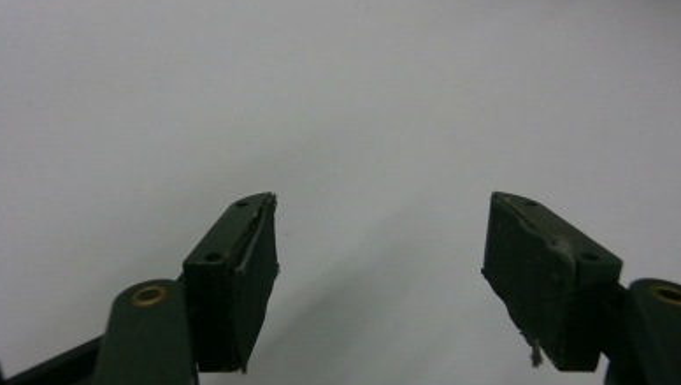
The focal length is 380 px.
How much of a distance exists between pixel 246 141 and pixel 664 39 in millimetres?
305

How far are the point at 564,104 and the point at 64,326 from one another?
10.14 inches

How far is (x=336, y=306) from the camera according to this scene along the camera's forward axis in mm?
141

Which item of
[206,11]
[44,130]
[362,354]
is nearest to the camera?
[362,354]

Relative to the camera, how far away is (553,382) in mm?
134

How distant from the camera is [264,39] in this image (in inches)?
8.67

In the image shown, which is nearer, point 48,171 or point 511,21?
point 48,171

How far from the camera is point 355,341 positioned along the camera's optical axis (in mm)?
135

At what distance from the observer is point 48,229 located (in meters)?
0.147

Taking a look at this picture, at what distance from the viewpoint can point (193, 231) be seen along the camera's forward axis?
153mm

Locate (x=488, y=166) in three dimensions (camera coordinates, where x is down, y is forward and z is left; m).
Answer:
(-0.013, 0.186, -0.074)

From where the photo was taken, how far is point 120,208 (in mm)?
154

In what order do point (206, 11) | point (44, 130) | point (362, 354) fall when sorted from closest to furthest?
1. point (362, 354)
2. point (44, 130)
3. point (206, 11)

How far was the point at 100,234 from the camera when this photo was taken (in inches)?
5.81

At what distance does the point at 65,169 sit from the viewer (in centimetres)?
16.2

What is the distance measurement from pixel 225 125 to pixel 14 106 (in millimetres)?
94

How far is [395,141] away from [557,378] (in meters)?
0.119

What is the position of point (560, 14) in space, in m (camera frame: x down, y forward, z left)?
(-0.130, 0.273, -0.162)

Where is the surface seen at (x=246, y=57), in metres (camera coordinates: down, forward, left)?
(-0.074, 0.211, 0.051)

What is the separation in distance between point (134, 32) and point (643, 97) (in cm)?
30.3

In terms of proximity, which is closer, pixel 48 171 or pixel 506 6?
pixel 48 171

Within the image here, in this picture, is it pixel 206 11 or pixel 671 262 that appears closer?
pixel 671 262
